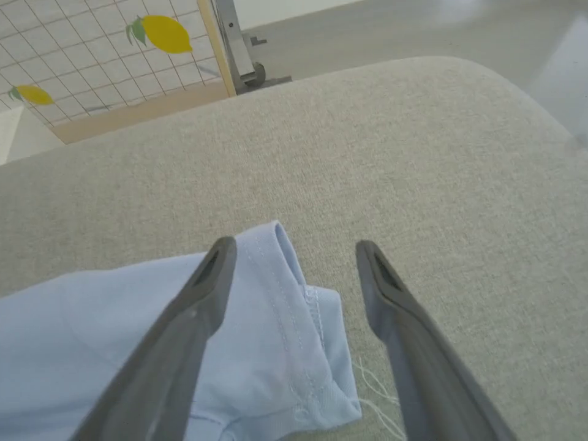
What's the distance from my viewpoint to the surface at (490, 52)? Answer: 0.826 metres
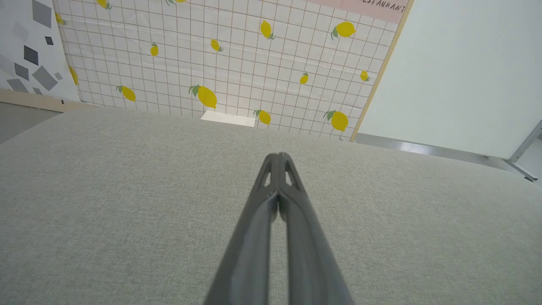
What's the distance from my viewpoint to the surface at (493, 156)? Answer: 1.222 metres
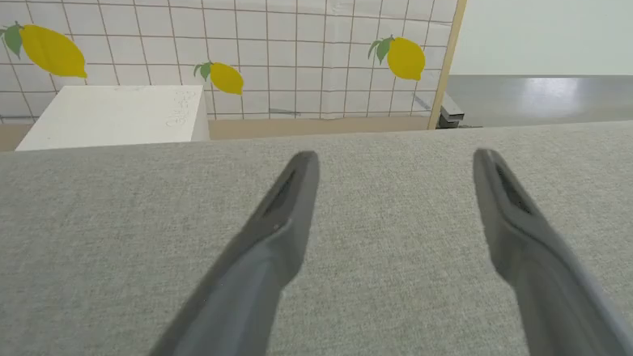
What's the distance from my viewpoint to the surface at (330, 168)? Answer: 0.234 metres
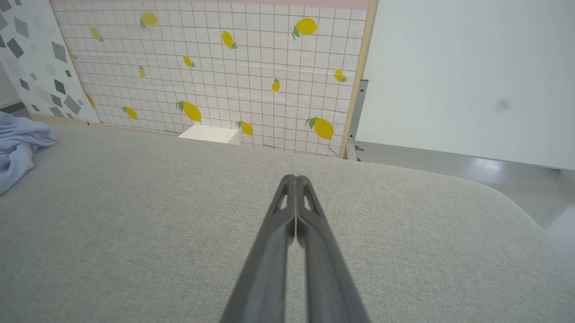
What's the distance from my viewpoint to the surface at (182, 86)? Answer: 0.932 metres
